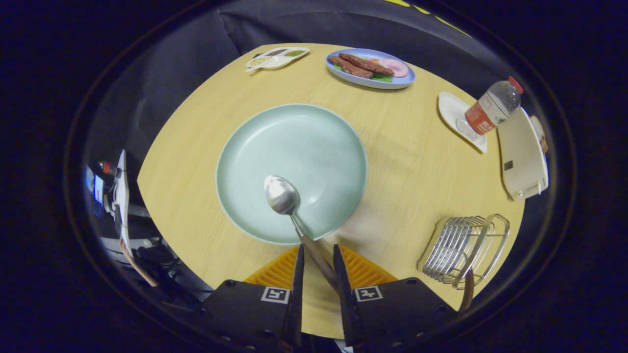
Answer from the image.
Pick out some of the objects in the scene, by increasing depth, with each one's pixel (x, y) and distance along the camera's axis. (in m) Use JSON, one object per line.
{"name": "light green plate", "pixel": [312, 147], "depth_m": 0.214}
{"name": "brown sausage", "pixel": [349, 68], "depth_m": 0.230}

